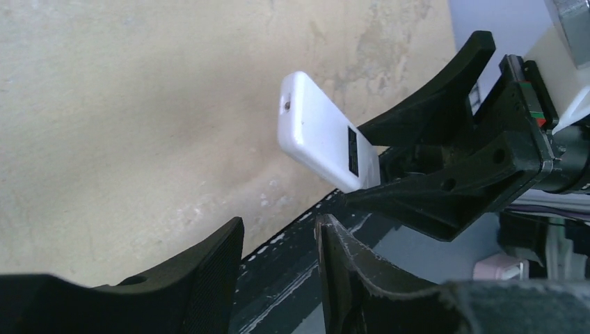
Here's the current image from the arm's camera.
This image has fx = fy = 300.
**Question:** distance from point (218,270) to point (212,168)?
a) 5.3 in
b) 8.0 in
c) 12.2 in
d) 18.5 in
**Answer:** b)

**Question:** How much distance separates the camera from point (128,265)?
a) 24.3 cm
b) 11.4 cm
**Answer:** a)

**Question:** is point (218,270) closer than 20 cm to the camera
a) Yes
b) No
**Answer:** a)

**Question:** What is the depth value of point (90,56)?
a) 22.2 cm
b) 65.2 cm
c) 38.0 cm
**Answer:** a)

